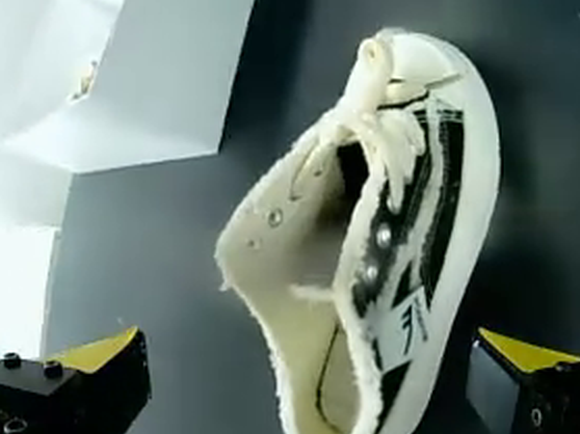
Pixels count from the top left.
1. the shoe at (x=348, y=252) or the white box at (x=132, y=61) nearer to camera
Looks like the shoe.
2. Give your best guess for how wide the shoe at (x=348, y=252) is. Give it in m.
About 0.13 m, judging by the image.
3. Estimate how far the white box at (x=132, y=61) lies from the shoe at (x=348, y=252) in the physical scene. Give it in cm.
Looks like 27 cm.
